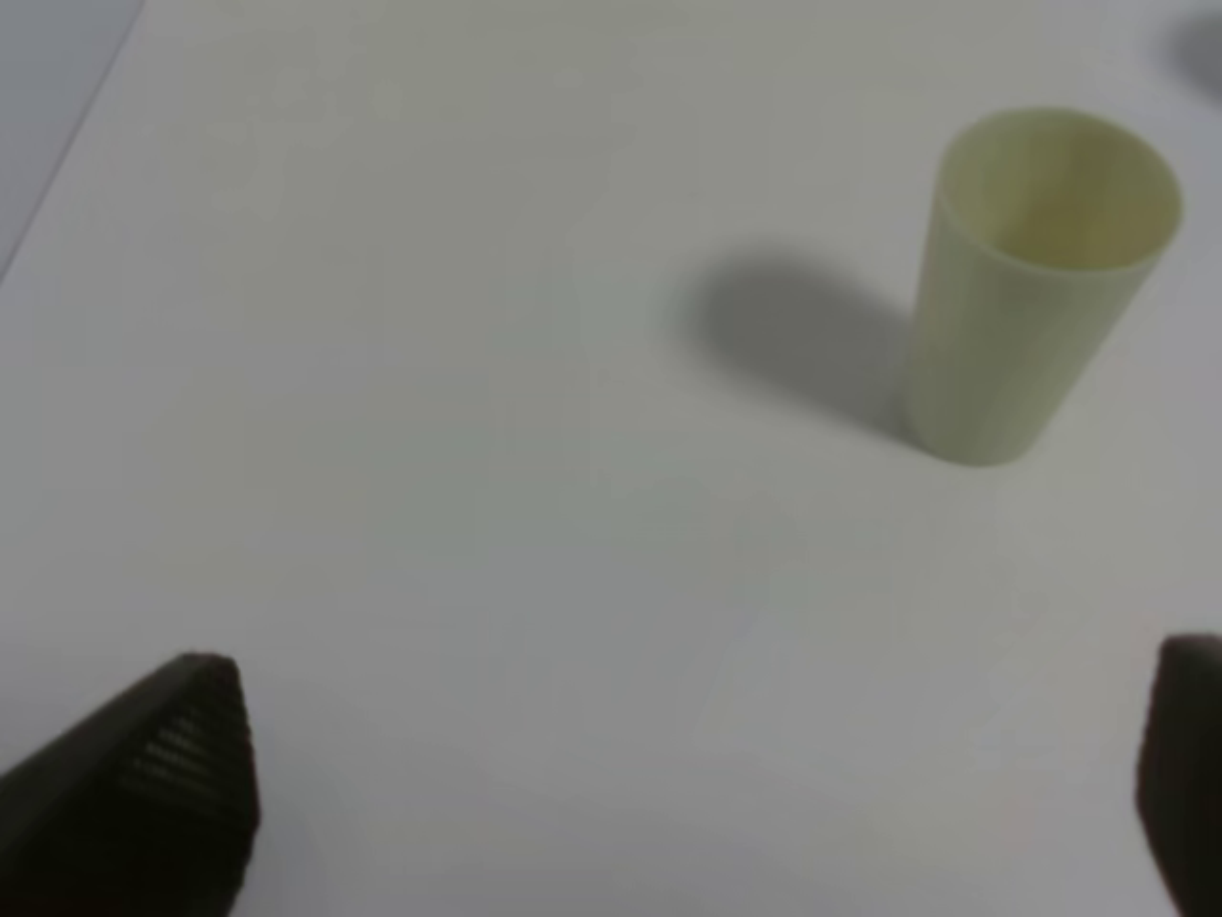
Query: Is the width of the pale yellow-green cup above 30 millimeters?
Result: Yes.
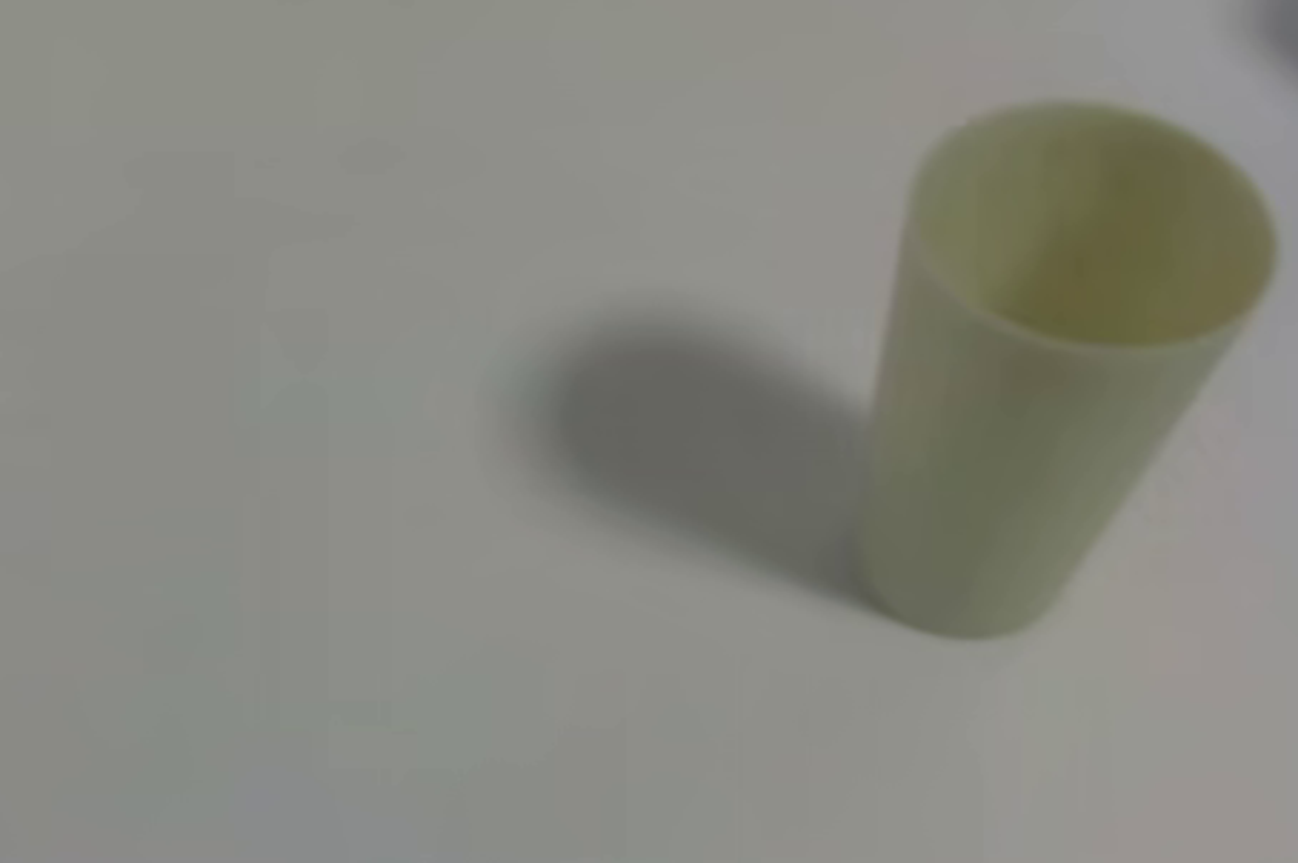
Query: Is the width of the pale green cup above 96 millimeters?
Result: No.
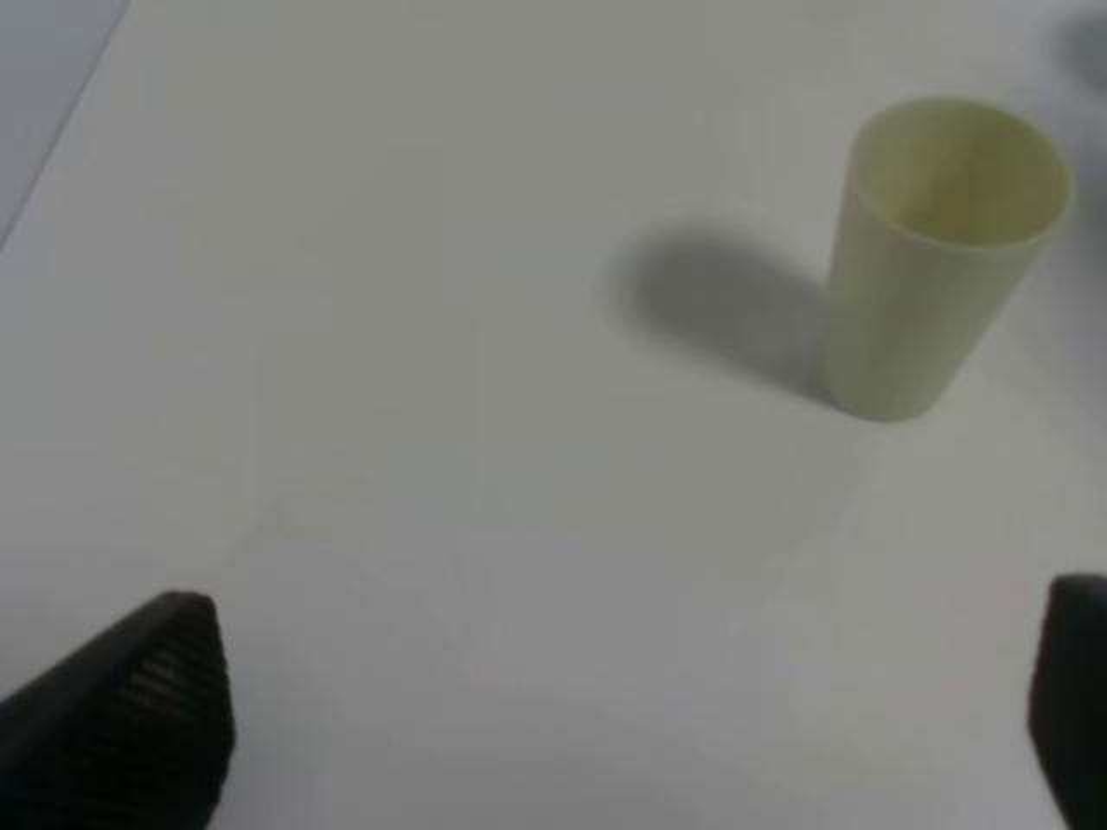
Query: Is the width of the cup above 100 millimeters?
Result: No.
